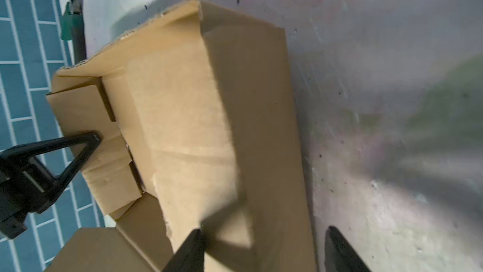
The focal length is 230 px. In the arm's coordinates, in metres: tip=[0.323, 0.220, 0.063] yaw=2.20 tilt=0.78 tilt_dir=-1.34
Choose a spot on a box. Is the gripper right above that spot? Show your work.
Box: pixel (183, 94)
Spot straight below the gripper: (260, 236)
Error right in the image ≈ -0.020 m
Error up in the image ≈ 0.056 m
Image right, in the arm's axes = (cos(yaw), sin(yaw)) = (cos(2.20), sin(2.20)) = (-0.589, 0.808)
Image up, in the arm's axes = (-sin(yaw), cos(yaw)) = (-0.808, -0.589)
Move = error right · image right + error up · image up = -0.020 · (-0.589, 0.808) + 0.056 · (-0.808, -0.589) = (-0.033, -0.049) m
New position = tip + move = (0.323, 0.220) + (-0.033, -0.049) = (0.290, 0.171) m
Distance to move = √((-0.033)² + (-0.049)²) = 0.059 m
Lined up (within 0.02 m)? 0.059 ≥ 0.02, so no
